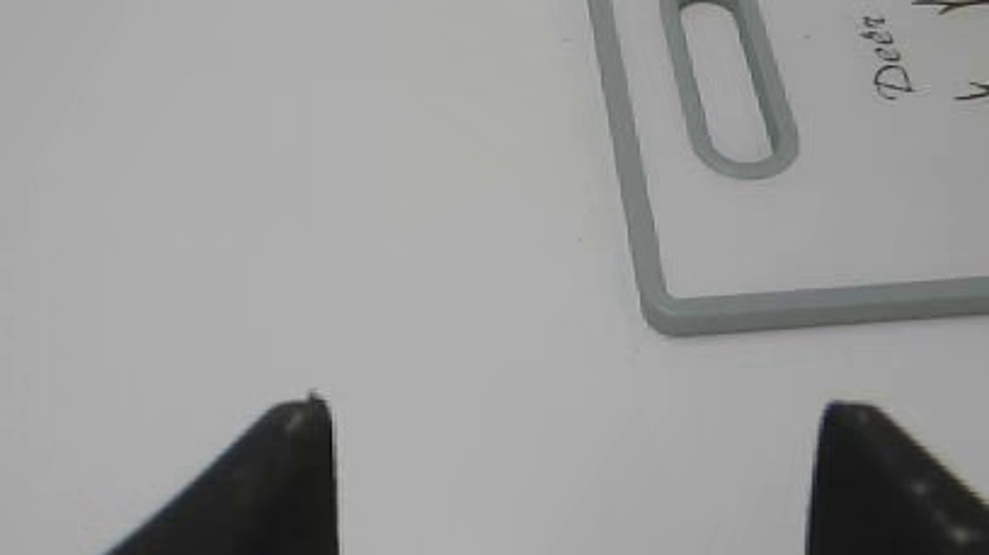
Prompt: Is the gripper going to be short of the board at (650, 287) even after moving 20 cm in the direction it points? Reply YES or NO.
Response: YES

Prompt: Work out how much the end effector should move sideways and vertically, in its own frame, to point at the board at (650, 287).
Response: The gripper should go 0.030 m right and 0.101 m down.

